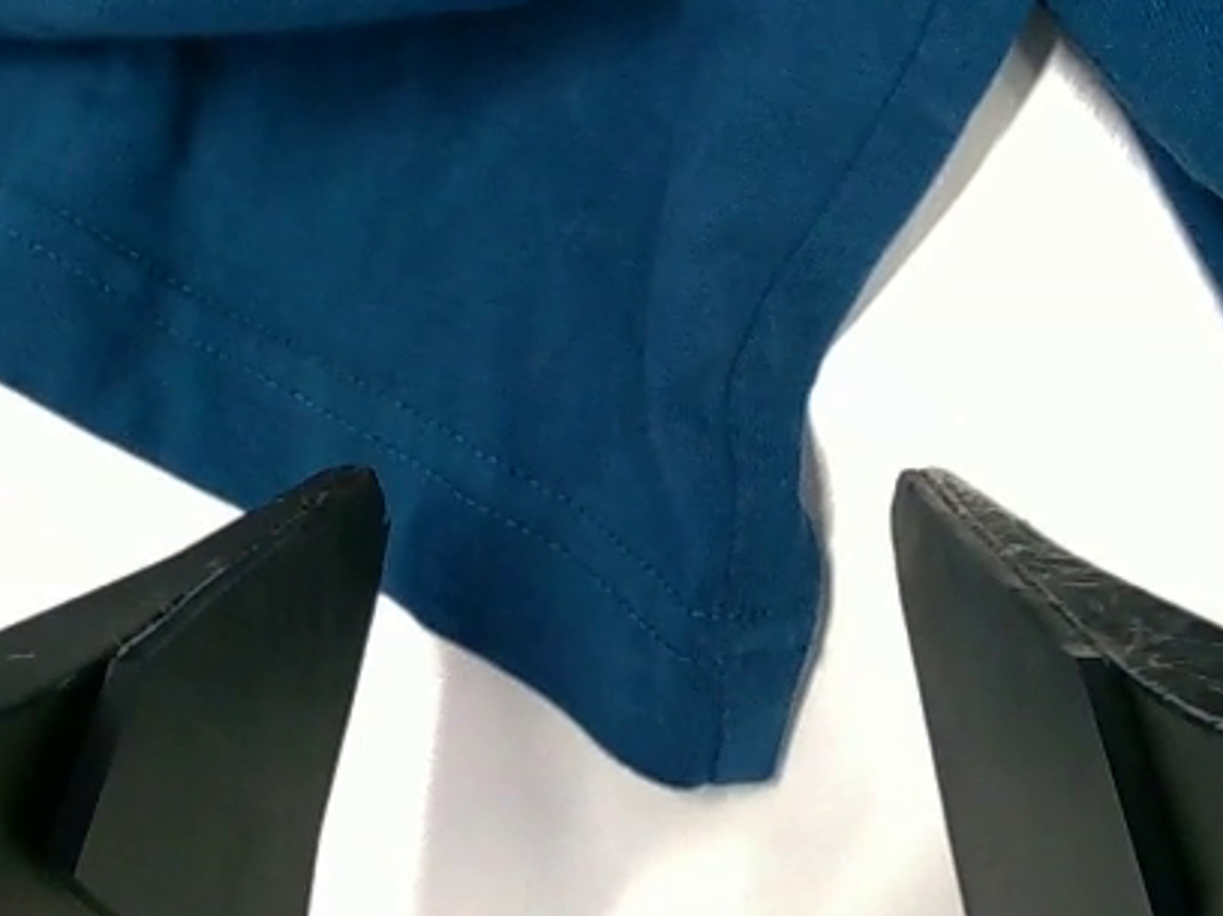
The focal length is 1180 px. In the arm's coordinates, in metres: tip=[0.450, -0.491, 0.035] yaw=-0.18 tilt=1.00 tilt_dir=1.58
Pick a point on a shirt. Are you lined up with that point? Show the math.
Shirt: at (731, 677)
Where the gripper would land if lowered vertically: (643, 488)
Error right in the picture ~ 0.012 m
Error up in the picture ~ -0.024 m
Picture right, in the arm's axes = (cos(yaw), sin(yaw)) = (cos(-0.18), sin(-0.18)) = (0.984, -0.179)
Picture up, in the arm's axes = (-sin(yaw), cos(yaw)) = (0.179, 0.984)
Move = error right * picture right + error up * picture up = 0.012 * (0.984, -0.179) + (-0.024) * (0.179, 0.984) = (0.008, -0.026) m
Goal = tip + move = (0.450, -0.491) + (0.008, -0.026) = (0.458, -0.517) m
Distance to move = sqrt(0.008**2 + (-0.026)**2) = 0.027 m
Lined up (within 0.02 m)? 0.027 >= 0.02, so no
